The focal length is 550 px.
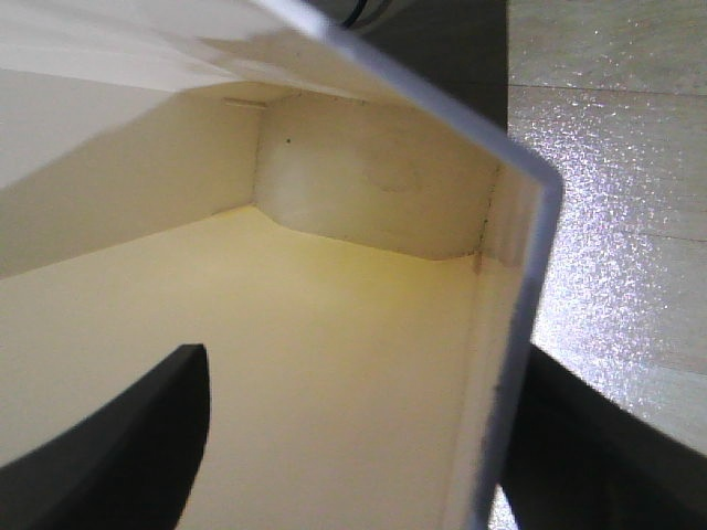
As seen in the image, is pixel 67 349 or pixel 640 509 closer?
pixel 640 509

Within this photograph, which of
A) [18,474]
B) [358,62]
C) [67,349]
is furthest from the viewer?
[67,349]

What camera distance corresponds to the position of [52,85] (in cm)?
32.2

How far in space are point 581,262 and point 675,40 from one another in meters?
0.23

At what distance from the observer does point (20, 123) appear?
0.32 metres

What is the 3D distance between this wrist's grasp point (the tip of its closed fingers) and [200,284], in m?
0.29

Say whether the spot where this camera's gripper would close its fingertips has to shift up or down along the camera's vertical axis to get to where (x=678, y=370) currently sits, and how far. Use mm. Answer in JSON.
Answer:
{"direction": "down", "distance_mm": 88}

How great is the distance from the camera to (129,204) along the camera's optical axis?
1.324 ft

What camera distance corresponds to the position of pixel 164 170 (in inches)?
17.08

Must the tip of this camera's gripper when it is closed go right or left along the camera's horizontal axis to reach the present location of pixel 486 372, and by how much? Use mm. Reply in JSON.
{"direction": "right", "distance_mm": 24}

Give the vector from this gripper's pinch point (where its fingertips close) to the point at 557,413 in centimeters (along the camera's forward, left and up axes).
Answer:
(-3.0, -3.3, 0.3)

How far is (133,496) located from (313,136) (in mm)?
541

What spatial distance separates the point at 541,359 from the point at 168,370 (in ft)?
0.23

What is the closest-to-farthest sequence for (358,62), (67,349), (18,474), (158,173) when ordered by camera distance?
(18,474)
(358,62)
(67,349)
(158,173)

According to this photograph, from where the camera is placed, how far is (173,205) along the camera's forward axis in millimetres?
460

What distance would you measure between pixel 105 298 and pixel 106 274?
3.2cm

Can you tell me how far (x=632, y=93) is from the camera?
0.54 metres

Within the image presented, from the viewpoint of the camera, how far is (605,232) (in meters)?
0.54

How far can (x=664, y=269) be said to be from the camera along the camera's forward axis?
0.54 metres

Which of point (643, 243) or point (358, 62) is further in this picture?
point (643, 243)

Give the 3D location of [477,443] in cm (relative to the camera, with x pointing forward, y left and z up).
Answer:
(9.6, -2.1, -3.4)

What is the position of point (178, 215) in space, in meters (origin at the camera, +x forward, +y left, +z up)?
(0.471, 0.153, 0.028)

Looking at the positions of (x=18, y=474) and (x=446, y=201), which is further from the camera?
(x=446, y=201)

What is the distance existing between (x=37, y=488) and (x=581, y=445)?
74 millimetres

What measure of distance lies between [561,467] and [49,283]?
0.34 meters

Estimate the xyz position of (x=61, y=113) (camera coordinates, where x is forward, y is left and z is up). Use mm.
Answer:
(333, 179, 82)

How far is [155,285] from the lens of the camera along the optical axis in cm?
37.1
